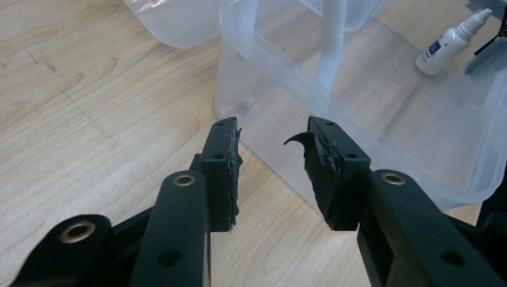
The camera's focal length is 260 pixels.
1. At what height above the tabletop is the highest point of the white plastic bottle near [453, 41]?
Its top is 3.2 inches up.
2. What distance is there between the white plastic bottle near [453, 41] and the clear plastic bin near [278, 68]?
Close to 10.7 inches.
